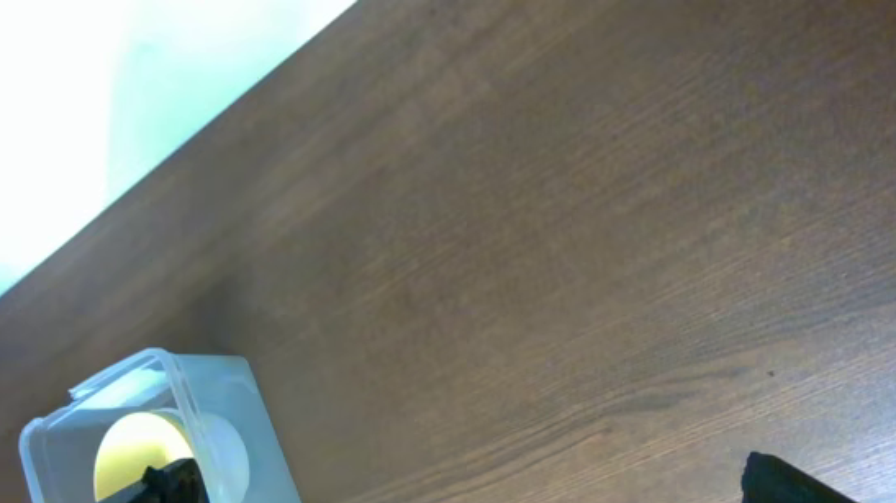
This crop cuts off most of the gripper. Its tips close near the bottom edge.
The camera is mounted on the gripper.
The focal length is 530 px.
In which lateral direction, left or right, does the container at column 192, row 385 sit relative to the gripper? left
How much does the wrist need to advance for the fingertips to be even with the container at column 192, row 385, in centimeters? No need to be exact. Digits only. 27
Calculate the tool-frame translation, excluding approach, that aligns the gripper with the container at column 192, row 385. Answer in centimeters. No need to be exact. left 21 and down 16
